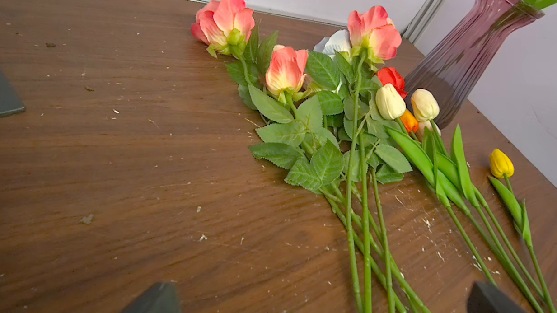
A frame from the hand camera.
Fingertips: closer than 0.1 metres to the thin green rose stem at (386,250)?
No.
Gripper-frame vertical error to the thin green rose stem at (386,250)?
Down: 0.147 metres.
